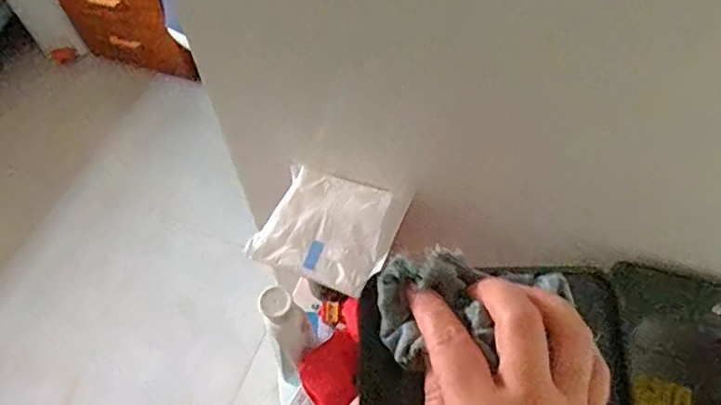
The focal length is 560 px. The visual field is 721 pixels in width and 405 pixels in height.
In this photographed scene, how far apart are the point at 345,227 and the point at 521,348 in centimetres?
28.4

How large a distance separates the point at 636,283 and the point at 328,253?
0.869 ft

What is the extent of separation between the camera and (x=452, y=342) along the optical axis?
26.4cm

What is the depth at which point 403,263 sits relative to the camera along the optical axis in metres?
0.299

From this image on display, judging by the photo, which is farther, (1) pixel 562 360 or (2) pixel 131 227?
(2) pixel 131 227

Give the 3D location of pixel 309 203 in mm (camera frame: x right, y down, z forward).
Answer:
(-48, 1, 529)

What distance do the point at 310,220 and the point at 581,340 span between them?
0.299 meters

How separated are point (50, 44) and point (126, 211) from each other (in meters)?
0.775

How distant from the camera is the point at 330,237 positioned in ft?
1.675

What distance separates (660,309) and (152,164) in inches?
54.32

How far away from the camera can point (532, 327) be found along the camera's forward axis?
10.04 inches

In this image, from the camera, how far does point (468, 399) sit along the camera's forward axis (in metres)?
0.250

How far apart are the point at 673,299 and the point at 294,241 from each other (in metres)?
0.325

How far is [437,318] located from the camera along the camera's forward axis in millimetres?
277

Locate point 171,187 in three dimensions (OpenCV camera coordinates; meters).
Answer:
(-0.522, -0.042, 1.556)

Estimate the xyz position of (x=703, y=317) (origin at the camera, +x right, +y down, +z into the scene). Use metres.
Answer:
(0.278, 0.093, 0.457)

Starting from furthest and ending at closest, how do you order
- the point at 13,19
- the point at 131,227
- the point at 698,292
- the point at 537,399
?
the point at 13,19 > the point at 131,227 > the point at 698,292 > the point at 537,399

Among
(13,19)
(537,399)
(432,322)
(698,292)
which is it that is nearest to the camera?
(537,399)

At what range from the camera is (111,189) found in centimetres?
153.5

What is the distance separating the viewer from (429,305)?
0.935 ft

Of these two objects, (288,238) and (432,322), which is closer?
(432,322)

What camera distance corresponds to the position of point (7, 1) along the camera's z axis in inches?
64.00

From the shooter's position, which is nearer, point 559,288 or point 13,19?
point 559,288
